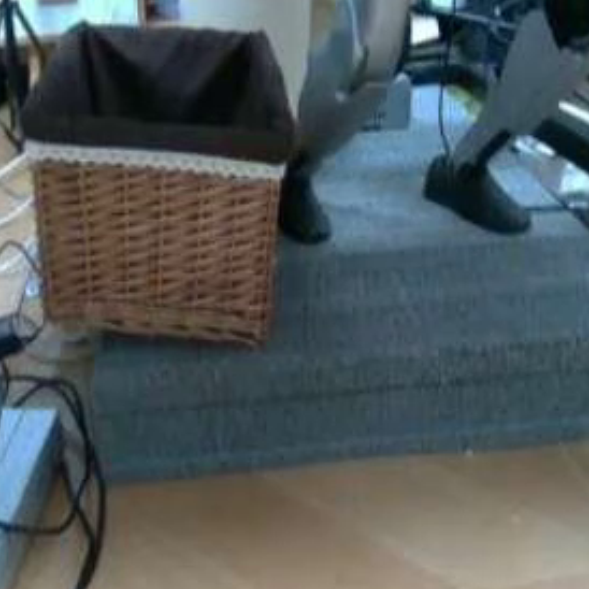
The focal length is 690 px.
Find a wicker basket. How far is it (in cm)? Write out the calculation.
Location: (157, 241)
Edge pixels: (39, 235), (275, 253)
Apparent size = √((275 - 39)² + (253 - 235)²) = 237 px
True size ≈ 29.0 cm
Depth = focal length · true size / apparent size = 690 · 29.0 / 237 = 84.4 cm
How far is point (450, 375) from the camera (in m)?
0.880
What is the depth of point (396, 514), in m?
0.841
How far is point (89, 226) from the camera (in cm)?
83.7
